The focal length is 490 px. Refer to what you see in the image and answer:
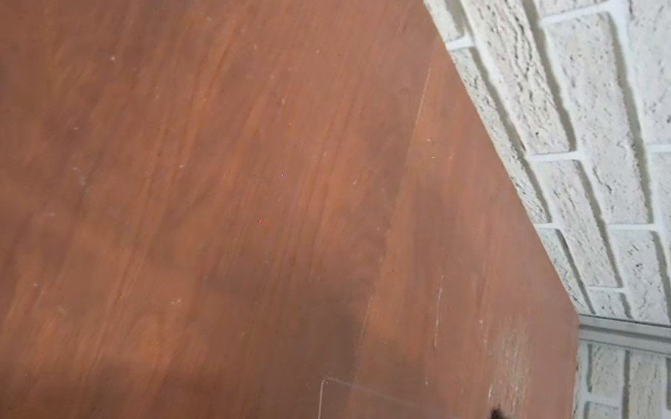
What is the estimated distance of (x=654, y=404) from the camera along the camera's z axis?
0.802 meters

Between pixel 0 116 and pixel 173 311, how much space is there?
0.316ft

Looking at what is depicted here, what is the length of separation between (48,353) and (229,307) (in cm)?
8.4

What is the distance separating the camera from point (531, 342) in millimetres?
626

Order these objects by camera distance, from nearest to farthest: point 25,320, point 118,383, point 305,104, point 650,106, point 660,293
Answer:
1. point 25,320
2. point 118,383
3. point 305,104
4. point 650,106
5. point 660,293

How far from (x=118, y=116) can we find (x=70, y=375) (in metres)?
0.086

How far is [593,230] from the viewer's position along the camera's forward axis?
648 mm

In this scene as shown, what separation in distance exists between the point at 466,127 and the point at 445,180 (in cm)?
6.8

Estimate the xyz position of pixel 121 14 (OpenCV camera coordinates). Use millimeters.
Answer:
(-81, -68, 168)

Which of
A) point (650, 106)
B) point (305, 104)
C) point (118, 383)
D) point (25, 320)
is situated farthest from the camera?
point (650, 106)

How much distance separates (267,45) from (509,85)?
0.293 metres

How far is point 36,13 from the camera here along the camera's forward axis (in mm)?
141

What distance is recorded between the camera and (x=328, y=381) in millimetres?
289

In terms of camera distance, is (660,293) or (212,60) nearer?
(212,60)

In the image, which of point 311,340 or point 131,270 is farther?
point 311,340

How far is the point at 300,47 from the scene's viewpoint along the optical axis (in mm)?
261

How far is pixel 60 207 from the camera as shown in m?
0.151

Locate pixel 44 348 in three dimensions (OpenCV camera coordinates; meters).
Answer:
(-0.095, 0.043, 0.149)

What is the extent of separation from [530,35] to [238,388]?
338 mm

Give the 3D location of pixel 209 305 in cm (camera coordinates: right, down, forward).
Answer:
(-5.6, 3.9, 21.1)

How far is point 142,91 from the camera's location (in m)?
0.177

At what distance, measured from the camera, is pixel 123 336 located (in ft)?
0.574

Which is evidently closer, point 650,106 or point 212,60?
point 212,60
